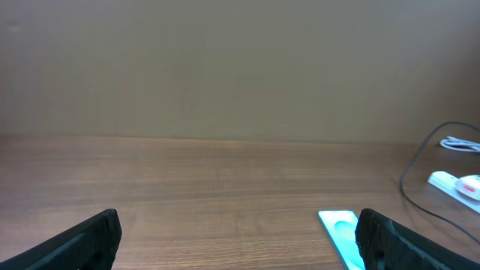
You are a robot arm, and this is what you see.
1. Need the left-right offset of the phone wrt the fingertips. Measure in centimetres. Roughly is fine.
right 17 cm
2. What advance is still needed to bring the fingertips level with the phone? Measure in centimetres. Roughly is fine.
about 24 cm
